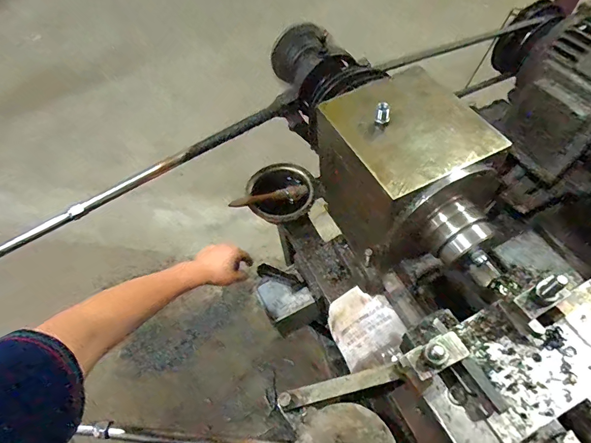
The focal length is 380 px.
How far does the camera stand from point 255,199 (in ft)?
2.294

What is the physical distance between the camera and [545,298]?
362mm

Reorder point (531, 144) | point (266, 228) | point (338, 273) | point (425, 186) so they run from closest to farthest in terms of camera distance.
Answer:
1. point (425, 186)
2. point (531, 144)
3. point (338, 273)
4. point (266, 228)

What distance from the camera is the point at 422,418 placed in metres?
0.392

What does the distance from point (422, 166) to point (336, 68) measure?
0.265 metres

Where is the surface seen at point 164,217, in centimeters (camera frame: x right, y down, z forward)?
(-52.2, -1.5, 150.3)

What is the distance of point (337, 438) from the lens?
15.03 inches

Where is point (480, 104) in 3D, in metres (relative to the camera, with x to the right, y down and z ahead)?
(0.334, -0.212, 0.679)

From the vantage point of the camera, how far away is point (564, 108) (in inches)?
19.57

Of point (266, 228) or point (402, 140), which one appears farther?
point (266, 228)

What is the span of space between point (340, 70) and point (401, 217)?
30.0 cm

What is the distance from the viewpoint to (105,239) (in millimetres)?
1443

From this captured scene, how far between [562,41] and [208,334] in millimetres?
1269

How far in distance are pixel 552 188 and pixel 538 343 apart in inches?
12.54

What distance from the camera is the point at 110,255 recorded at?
1487 millimetres

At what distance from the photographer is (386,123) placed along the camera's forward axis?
1.403ft

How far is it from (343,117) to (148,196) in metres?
1.247

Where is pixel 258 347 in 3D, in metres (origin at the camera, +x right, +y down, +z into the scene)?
(-0.128, 0.440, 1.311)

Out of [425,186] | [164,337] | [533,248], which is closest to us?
[425,186]

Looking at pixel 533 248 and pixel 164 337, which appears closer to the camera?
pixel 533 248

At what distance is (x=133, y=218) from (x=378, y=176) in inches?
49.96

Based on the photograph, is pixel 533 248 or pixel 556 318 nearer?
pixel 556 318

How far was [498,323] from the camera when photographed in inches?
15.75
